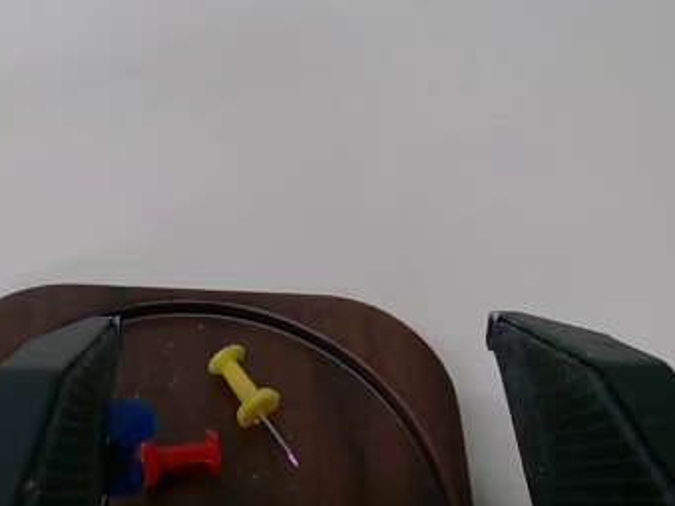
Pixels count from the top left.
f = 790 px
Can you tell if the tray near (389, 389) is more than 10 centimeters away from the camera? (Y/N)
Y

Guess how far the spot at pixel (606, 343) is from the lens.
about 9.2 centimeters

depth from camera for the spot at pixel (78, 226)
about 16.5 centimeters

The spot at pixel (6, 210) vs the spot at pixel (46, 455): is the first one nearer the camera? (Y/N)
N

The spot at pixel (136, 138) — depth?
about 18.6 centimeters

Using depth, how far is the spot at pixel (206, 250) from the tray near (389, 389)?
about 5.2 centimeters

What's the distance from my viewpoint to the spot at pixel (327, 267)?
about 16.7 centimeters

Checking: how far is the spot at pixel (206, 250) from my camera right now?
about 16.6 centimeters

